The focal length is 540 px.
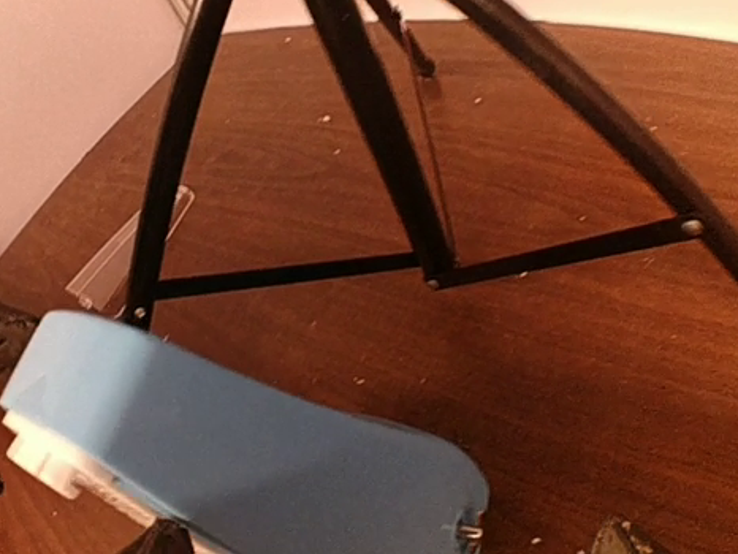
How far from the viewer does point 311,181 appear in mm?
422

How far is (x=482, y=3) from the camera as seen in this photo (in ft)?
0.452

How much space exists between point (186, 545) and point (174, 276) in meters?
0.344

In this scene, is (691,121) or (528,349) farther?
(691,121)

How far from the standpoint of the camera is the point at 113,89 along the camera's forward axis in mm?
685

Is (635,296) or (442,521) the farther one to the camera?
(635,296)

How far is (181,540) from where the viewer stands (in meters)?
0.091

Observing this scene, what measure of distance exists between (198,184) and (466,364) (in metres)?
0.317

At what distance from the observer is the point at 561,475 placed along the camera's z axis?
0.754ft

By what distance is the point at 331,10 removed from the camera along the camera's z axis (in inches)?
6.77

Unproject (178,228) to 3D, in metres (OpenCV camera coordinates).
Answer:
(-0.166, -0.041, 0.447)

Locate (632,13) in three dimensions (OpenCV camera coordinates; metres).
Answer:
(0.247, -0.247, 0.420)

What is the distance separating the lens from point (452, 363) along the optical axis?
0.286 m

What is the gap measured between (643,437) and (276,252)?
0.888 feet

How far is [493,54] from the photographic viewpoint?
0.448 meters

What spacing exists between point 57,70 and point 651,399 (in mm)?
752

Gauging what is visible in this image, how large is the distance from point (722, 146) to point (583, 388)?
20.4 cm

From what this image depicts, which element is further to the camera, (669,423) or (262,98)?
(262,98)

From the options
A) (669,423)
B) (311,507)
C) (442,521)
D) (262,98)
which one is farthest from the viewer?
(262,98)

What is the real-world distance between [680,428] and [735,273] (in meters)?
0.101

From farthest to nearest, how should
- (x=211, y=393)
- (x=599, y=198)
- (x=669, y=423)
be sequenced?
(x=599, y=198)
(x=669, y=423)
(x=211, y=393)

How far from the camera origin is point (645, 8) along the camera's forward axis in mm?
410

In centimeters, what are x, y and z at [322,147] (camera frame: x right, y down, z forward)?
(-4.0, -10.9, 44.4)
